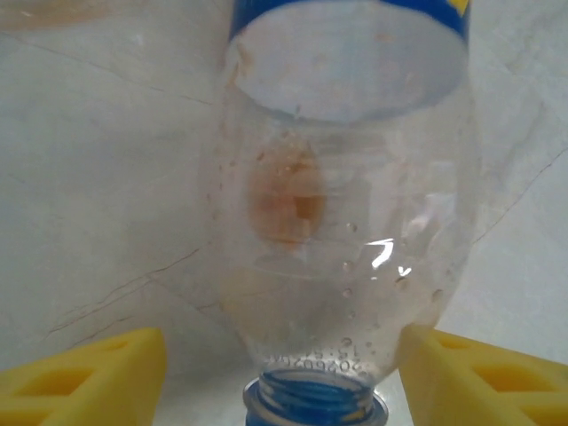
Question: Which one's nearer, the table located at x=88, y=177 or the surface at x=449, y=395? Tell me briefly.
Answer: The surface at x=449, y=395, it seems.

Question: what is distance of the surface at x=488, y=287 to the camera
Answer in a sentence.
Answer: That's 13.2 cm.

Question: Give an estimate of the distance between the surface at x=488, y=287 and the table located at x=88, y=177. Tell me briefly.
Answer: Around 14.4 cm.

